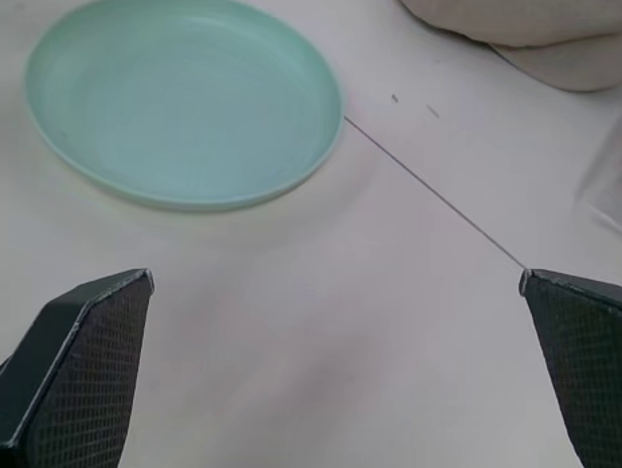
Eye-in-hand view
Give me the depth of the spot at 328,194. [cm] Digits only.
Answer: 33.8
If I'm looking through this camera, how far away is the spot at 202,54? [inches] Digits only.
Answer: 15.1
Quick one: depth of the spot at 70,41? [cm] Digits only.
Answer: 33.8
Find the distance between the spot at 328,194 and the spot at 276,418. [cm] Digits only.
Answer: 15.0
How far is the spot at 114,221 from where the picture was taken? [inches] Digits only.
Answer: 10.9
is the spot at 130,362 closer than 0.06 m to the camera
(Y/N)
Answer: N
